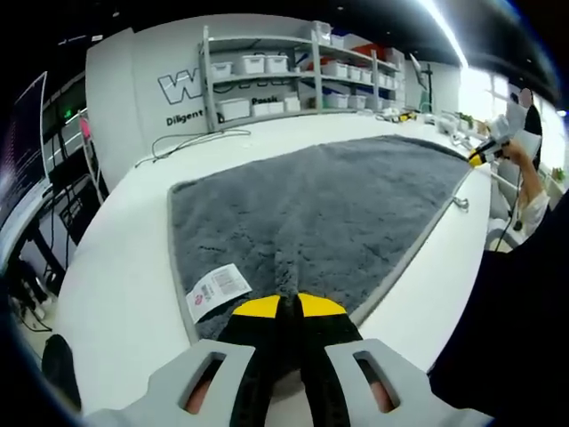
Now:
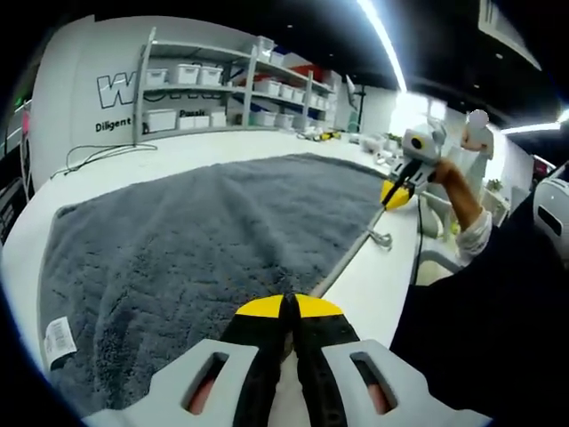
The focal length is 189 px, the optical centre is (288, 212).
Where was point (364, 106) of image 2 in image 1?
[433, 84]
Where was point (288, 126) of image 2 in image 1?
[362, 108]
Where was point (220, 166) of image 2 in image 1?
[326, 146]
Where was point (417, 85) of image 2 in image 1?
[477, 60]
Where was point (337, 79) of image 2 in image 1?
[400, 57]
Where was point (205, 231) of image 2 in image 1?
[344, 193]
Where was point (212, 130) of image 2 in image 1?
[287, 115]
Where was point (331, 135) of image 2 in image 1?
[407, 116]
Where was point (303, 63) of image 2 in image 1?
[364, 43]
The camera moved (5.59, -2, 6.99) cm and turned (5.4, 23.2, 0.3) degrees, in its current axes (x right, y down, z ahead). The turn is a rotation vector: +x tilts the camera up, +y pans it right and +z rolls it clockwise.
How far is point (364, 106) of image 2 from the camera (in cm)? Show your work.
Same point in image 1: (433, 84)
Lens distortion: too large to triangulate
Estimated depth ≈ 489.6 cm
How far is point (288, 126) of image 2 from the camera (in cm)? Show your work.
Same point in image 1: (362, 108)
Lens distortion: too large to triangulate
Estimated depth ≈ 338.9 cm
